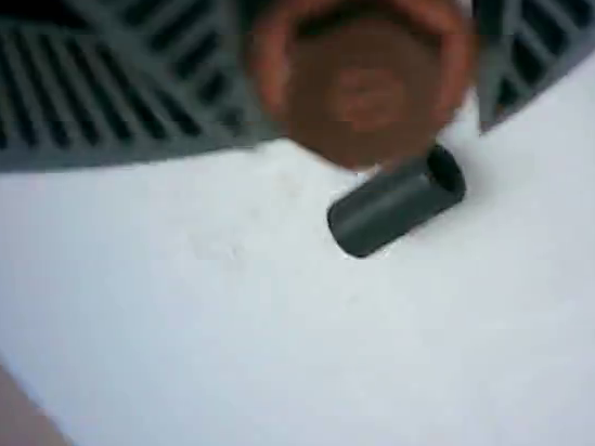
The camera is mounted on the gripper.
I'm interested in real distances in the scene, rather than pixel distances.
What distance is there between the point at (56, 339) and the point at (80, 293)?
Answer: 0.02 m
Tell me how far into the scene the point at (52, 342) sits, measured from the camera.
A: 0.21 m
B: 0.42 m
Answer: A
Find the distance between the point at (80, 293) and the camera.
A: 0.21 m
B: 0.45 m
C: 0.95 m
D: 2.02 m
Answer: A
